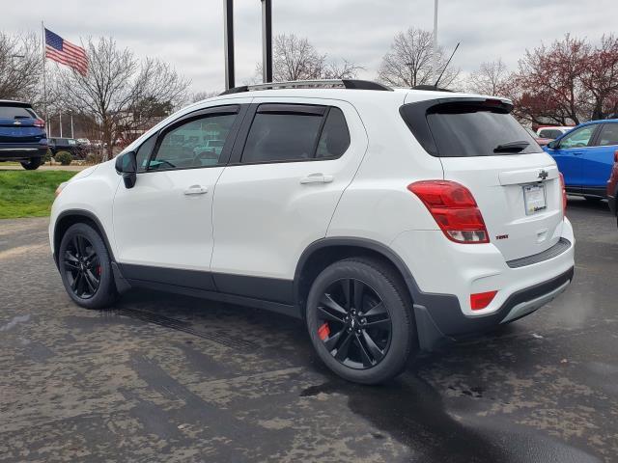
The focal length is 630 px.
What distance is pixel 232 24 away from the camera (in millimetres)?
10852

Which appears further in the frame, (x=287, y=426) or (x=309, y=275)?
(x=309, y=275)

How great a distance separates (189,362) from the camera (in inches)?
157

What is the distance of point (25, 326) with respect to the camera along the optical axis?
476cm

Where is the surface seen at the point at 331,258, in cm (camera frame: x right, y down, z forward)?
(13, 16, 370)

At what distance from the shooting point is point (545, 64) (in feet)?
124

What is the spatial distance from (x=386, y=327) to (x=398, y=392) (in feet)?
1.23

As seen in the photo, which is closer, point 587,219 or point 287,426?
point 287,426

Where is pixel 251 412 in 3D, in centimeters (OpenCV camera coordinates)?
(-29, 93, 322)

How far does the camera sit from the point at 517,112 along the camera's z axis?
3791cm

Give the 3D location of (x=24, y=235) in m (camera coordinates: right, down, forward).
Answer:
(-4.25, 0.07, 9.39)

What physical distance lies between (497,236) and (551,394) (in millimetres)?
946

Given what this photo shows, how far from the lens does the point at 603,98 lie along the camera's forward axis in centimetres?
3534

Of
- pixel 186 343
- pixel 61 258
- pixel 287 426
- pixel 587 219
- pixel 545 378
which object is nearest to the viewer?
pixel 287 426

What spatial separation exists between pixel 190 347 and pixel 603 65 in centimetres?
3762

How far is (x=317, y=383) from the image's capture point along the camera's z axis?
3.62 m

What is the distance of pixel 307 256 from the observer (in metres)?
3.67

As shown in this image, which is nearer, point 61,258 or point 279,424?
point 279,424

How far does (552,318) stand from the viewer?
16.1ft

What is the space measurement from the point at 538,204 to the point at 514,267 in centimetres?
51

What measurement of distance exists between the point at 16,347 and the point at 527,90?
38.9 m

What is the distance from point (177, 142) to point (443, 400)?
8.57ft

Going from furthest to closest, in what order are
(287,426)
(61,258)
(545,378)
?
(61,258), (545,378), (287,426)
